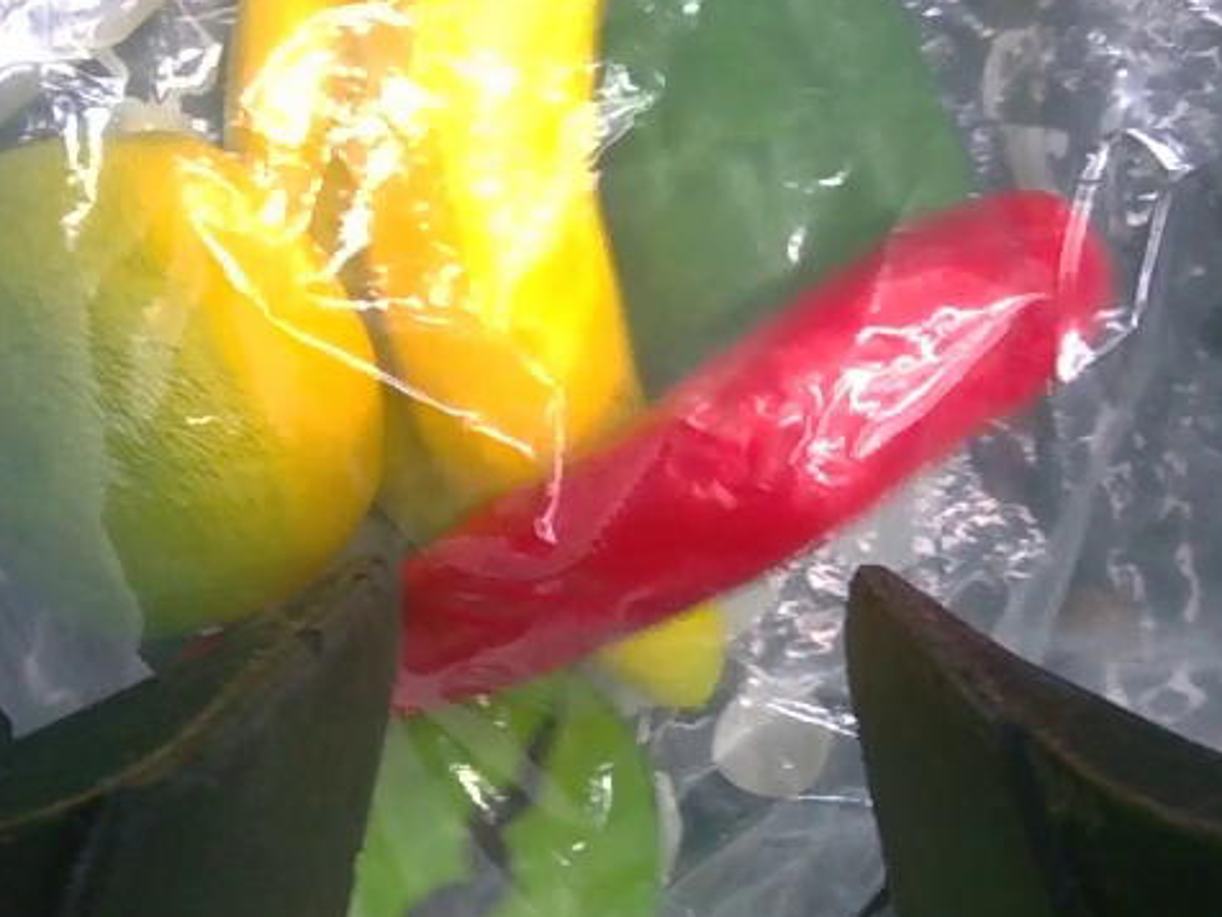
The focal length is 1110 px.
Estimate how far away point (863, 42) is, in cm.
16.8
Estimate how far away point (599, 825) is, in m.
0.17
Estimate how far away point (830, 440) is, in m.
0.14
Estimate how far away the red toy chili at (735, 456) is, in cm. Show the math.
Physical span ≈ 2.7 cm
Edge pixels: (685, 381), (797, 550)
Apparent span = √((797 − 685)² + (550 − 381)²) = 203 px
Depth = focal length × physical span ÷ apparent span = 1110 × 2.7 ÷ 203 = 14.8 cm
